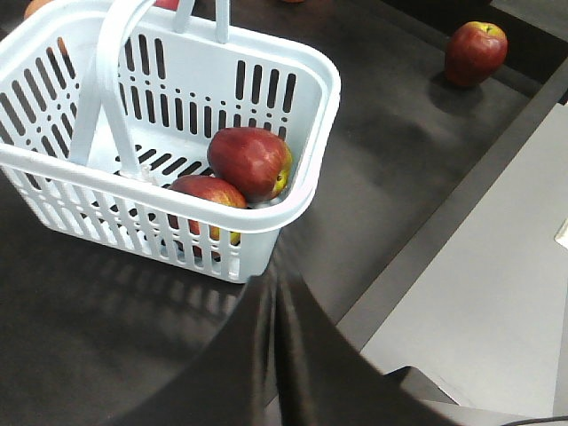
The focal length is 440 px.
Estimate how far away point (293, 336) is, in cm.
8.6
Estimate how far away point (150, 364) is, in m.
0.362
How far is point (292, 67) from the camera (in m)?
0.387
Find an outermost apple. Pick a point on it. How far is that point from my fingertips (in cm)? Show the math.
Where the fingertips would meet: pixel (276, 305), depth ≈ 12.0 cm
Outermost apple: pixel (477, 46), depth ≈ 57.6 cm
Ahead = object depth - fingertip depth = 57.6 - 12.0 = 45.6 cm
Right of the fingertips ≈ 26.5 cm
Down from the fingertips ≈ -22.7 cm
Straight-line distance = √(ahead² + right² + down²) = √(45.6² + 26.5² + (-22.7)²) = 57.4 cm
